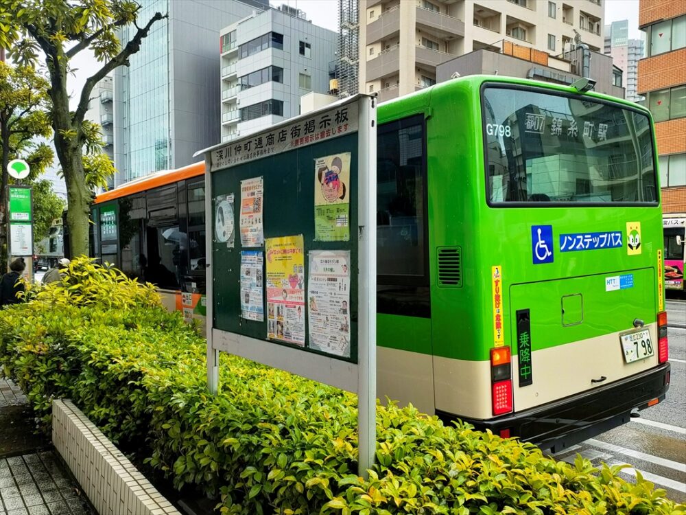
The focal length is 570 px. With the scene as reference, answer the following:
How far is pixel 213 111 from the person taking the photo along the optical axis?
56.3 m

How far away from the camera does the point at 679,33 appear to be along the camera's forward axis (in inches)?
1039

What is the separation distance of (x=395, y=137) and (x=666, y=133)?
86.4ft

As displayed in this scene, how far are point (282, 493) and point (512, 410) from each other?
6.56ft

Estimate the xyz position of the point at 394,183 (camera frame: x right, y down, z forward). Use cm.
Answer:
(40, -57, 445)

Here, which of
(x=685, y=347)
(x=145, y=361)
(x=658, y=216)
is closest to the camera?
(x=145, y=361)

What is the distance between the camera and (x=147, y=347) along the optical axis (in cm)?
480

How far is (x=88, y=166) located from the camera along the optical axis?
461 inches

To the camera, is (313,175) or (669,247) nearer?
(313,175)

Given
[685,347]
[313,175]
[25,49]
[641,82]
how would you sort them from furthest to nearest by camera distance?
[641,82] → [685,347] → [25,49] → [313,175]

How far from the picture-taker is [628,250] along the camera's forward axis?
4.87 meters

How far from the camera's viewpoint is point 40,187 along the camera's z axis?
22.3 metres

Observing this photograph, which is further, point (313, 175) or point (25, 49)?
point (25, 49)

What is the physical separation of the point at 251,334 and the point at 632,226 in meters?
3.48

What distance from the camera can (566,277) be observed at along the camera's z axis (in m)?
4.29

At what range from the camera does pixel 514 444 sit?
260 centimetres

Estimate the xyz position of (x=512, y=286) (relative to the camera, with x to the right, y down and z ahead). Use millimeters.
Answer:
(1161, 200, 3947)

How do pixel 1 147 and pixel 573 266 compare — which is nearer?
pixel 573 266

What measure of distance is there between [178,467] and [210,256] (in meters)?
1.28

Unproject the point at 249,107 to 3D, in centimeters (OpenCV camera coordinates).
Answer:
(-811, -1299, 4981)

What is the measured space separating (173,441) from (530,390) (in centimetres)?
242

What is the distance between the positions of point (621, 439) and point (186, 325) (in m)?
4.56

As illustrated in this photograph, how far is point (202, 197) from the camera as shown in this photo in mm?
7922
